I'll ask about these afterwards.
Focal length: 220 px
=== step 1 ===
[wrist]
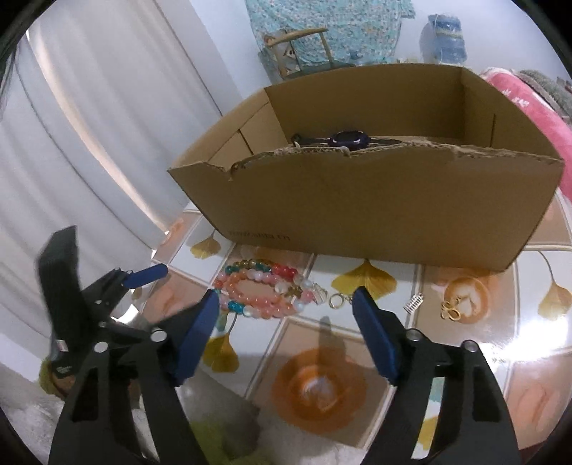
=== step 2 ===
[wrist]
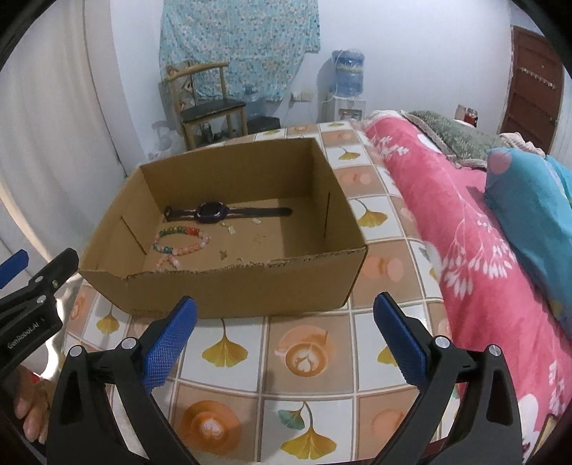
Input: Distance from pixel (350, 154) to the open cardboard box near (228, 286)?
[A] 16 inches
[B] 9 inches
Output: [A]
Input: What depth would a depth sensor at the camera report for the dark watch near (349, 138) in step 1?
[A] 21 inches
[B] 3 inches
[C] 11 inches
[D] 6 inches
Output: [C]
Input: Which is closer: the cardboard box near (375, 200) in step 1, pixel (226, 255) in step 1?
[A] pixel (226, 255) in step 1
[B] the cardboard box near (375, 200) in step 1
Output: [B]
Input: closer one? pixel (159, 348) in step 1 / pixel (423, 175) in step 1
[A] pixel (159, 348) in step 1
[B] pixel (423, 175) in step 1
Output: [A]
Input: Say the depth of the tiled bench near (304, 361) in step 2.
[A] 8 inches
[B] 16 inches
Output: [A]
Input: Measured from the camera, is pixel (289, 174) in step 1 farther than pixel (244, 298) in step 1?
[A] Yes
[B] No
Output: [B]
